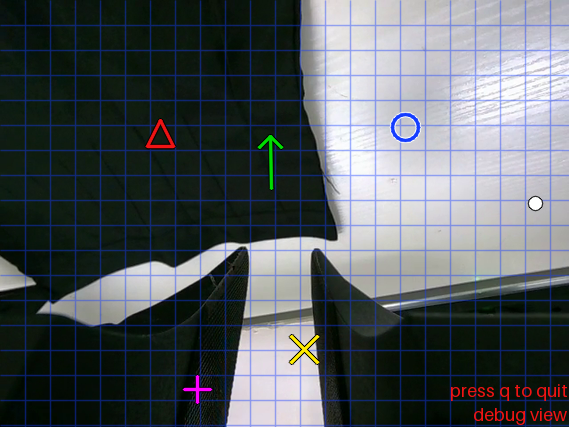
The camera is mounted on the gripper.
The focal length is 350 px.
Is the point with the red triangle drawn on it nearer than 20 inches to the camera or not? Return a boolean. True
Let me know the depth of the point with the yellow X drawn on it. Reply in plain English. Roughly 15.3 inches.
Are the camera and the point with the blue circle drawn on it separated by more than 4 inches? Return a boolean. True
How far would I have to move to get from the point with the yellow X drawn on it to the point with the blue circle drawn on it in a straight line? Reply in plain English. Around 10.6 inches, point to point.
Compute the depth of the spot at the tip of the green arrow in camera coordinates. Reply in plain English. About 9.5 inches from the camera.
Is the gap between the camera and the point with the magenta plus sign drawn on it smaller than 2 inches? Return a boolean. False
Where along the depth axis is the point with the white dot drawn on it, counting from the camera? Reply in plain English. About 9.6 inches from the camera.
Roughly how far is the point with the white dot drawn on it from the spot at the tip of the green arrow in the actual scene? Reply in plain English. Roughly 7.6 inches.
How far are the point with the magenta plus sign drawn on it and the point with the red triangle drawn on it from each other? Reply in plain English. I'd say 8.4 inches.
